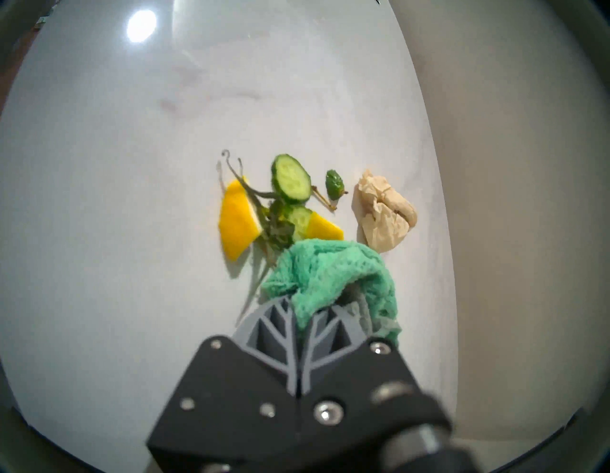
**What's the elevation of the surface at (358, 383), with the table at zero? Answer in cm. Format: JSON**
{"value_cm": 5.7}

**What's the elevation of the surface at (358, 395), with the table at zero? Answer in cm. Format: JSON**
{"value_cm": 5.8}

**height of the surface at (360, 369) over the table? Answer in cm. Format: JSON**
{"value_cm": 5.5}

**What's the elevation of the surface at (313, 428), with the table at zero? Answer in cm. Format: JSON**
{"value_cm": 5.4}

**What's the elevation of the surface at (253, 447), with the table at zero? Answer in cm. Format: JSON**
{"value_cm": 4.8}

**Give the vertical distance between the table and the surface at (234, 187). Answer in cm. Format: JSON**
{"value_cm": 0.0}

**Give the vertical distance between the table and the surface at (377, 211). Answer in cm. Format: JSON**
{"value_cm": 1.9}

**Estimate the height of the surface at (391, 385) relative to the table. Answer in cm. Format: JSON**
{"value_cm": 6.4}

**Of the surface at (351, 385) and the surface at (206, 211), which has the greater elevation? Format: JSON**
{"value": "surface at (351, 385)"}

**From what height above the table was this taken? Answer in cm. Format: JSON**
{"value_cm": 8.5}

